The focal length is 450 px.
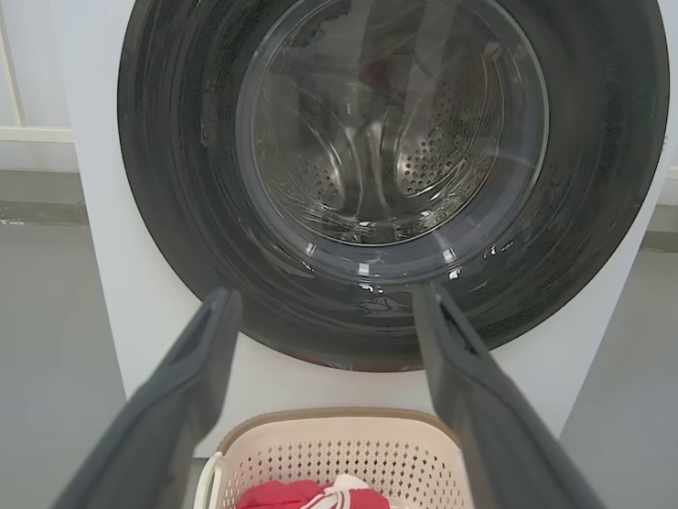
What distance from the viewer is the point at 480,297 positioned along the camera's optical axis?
463 millimetres

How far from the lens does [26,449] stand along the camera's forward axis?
0.621 metres

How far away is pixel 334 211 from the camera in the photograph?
476 mm

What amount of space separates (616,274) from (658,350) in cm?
54.3

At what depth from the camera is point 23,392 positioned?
70.5 cm

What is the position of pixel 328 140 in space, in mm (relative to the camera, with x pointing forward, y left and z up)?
(439, 10, 111)

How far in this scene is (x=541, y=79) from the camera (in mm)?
375

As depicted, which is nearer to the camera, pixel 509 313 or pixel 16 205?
pixel 509 313

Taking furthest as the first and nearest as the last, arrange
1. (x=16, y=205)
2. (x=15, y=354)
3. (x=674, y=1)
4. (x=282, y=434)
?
(x=16, y=205), (x=15, y=354), (x=282, y=434), (x=674, y=1)

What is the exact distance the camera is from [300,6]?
35.4cm

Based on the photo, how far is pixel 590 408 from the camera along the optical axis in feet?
2.468

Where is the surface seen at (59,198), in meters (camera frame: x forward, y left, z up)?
(1.133, 0.705, 0.141)

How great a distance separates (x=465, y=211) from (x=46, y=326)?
0.778 m

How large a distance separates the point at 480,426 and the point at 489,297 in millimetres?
410

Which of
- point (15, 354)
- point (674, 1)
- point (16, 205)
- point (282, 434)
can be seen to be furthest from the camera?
point (16, 205)

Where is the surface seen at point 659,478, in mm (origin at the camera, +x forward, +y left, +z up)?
(645, -447, -313)

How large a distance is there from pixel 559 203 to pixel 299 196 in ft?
0.812

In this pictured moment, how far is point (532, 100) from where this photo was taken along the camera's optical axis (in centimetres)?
39.5

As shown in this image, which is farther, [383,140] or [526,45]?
[383,140]

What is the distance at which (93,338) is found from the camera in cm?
82.0

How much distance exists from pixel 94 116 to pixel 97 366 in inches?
20.50

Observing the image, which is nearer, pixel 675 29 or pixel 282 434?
pixel 675 29

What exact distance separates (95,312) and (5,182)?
0.617m
